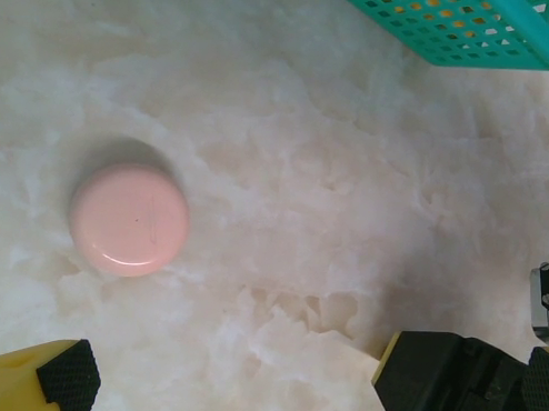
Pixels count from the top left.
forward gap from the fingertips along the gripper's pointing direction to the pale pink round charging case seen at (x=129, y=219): 4 in
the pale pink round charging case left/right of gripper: Left
